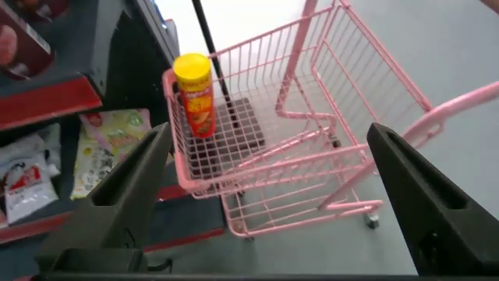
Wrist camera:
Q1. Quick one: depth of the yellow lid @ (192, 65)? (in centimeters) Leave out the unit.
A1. 46.4

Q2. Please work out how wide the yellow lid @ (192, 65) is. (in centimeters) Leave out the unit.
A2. 6.6

